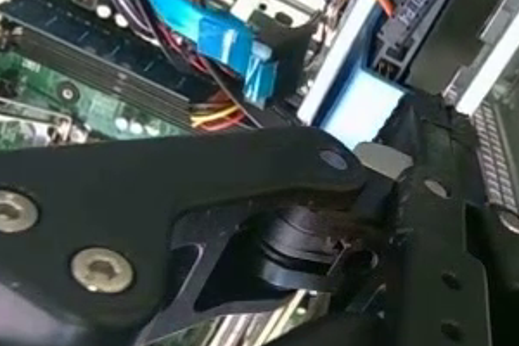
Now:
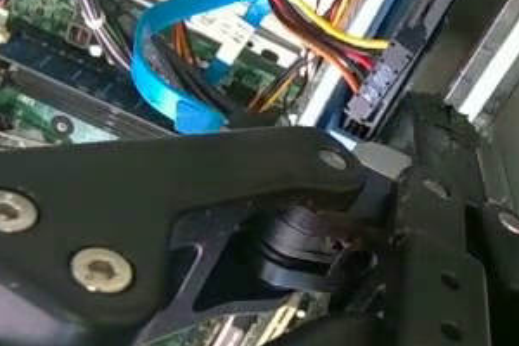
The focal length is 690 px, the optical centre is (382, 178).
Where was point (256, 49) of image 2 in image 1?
[270, 12]
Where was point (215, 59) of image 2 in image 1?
[229, 15]
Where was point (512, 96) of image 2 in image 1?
out of view
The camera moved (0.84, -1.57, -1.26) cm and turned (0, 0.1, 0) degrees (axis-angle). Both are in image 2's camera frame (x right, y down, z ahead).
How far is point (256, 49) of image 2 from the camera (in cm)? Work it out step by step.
Same point in image 1: (270, 12)
Lens distortion: small
With the camera's turn undone = (270, 12) rotated by (0, -0.1, 0) degrees = (269, 12)
Parallax in y = 12 - 49 = -37 px
Pixels from centre = 12 - 178 = -166 px
Depth = (focal length · move down - pixels from centre · move ahead) / parallax = (690 · (-1.57) - (-166) · (-1.26)) / (-37) = (-1083.3 - 209.16) / (-37) = -1292.46 / (-37) = 34.9 cm
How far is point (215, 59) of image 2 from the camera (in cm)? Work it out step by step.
Same point in image 1: (229, 15)
Lens distortion: small
With the camera's turn undone = (229, 15) rotated by (0, -0.1, 0) degrees = (228, 15)
Parallax in y = 15 - 59 = -44 px
Pixels from centre = 15 - 178 = -163 px
Depth = (focal length · move down - pixels from centre · move ahead) / parallax = (690 · (-1.57) - (-163) · (-1.26)) / (-44) = (-1083.3 - 205.38) / (-44) = -1288.68 / (-44) = 29.3 cm
